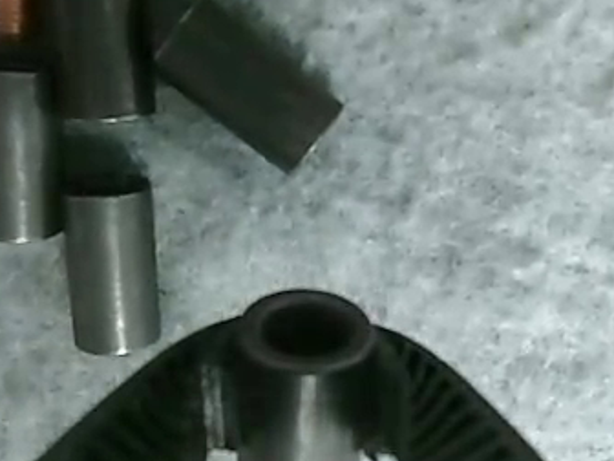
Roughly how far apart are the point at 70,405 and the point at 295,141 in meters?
0.082

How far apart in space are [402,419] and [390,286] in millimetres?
66

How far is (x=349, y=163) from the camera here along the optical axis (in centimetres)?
16.4

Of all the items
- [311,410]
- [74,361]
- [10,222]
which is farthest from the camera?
[74,361]

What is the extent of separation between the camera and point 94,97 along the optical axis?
15.0 cm

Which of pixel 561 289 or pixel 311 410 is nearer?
pixel 311 410

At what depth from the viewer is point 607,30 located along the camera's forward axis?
153 millimetres

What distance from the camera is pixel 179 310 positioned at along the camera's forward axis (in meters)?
0.177

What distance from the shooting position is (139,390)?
0.353 feet

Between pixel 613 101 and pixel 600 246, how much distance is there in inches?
1.17

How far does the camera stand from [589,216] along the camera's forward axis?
0.165 metres

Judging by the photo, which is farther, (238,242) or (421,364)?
(238,242)

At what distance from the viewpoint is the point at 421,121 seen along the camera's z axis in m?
0.161

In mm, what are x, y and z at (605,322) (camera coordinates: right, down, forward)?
(63, 19, 172)

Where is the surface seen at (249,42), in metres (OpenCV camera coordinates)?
(-0.011, -0.034, 0.150)

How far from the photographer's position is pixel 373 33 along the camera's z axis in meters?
0.156

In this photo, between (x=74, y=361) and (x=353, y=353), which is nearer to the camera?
(x=353, y=353)

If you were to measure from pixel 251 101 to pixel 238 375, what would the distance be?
0.057m

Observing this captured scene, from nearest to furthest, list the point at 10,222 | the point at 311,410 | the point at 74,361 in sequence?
the point at 311,410 < the point at 10,222 < the point at 74,361

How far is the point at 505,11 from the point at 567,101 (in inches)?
0.84

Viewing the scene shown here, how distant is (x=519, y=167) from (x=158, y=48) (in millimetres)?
74

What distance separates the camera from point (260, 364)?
0.359 feet

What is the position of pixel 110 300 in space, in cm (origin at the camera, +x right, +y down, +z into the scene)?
(-3.9, 1.4, 16.6)
